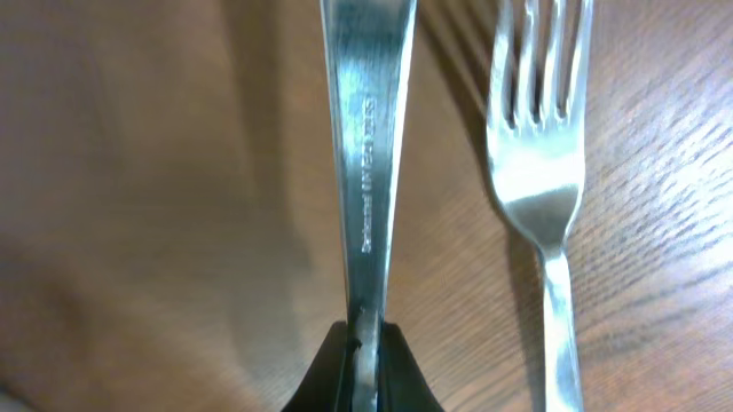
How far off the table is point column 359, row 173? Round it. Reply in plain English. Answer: It's 4 cm up.
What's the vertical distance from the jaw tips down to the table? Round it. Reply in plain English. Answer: The drop is 4 cm.
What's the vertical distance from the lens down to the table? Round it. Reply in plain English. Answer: It's 11 cm up.
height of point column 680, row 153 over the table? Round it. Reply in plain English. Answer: It's 0 cm up.
